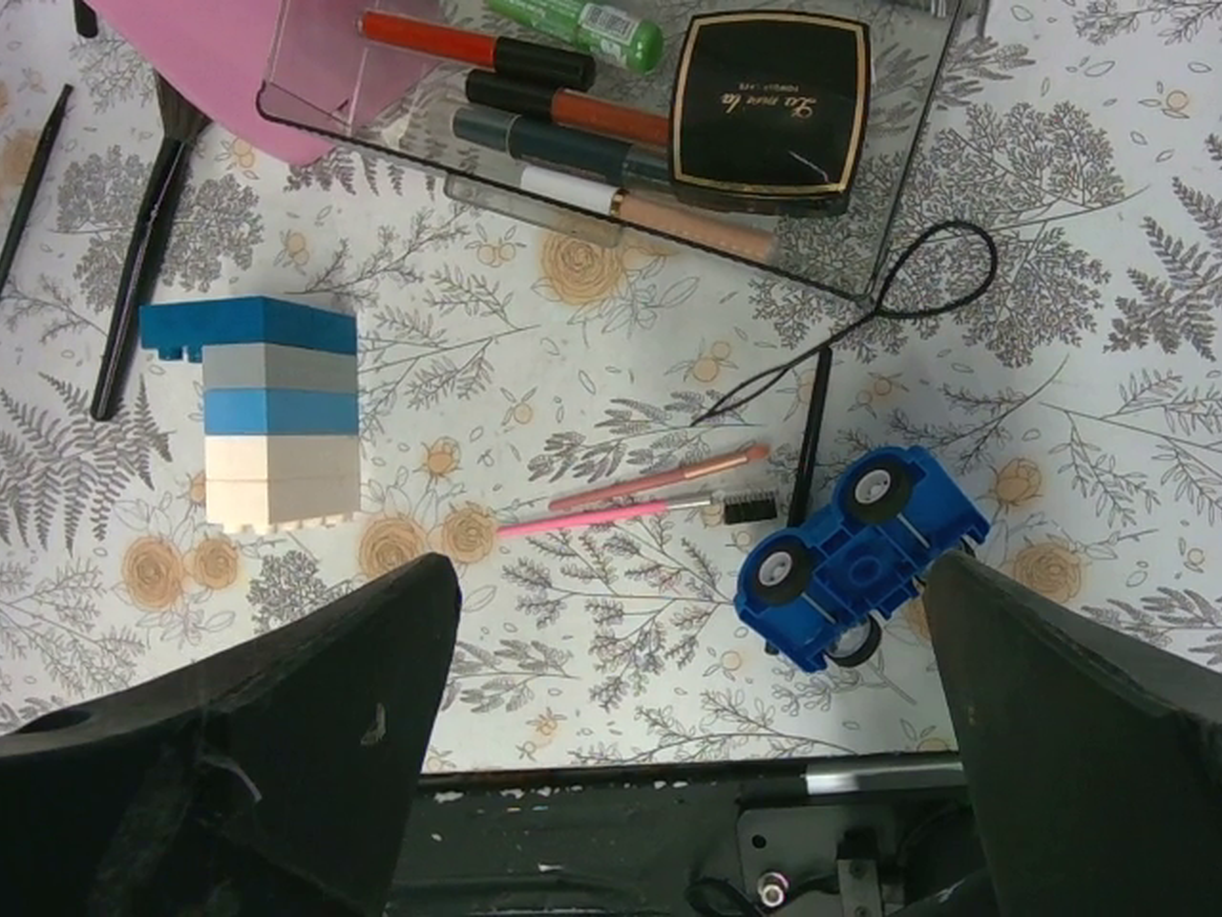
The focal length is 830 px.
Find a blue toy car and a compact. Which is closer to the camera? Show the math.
Blue toy car: pixel (837, 572), depth ≈ 32.3 cm
Compact: pixel (768, 100), depth ≈ 27.6 cm
Compare the depths: 27.6 < 32.3
Closer to the camera: compact
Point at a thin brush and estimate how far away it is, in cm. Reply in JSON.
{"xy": [149, 253], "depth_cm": 42.1}
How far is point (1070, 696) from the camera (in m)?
0.092
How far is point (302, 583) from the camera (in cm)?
41.7
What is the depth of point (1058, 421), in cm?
33.4
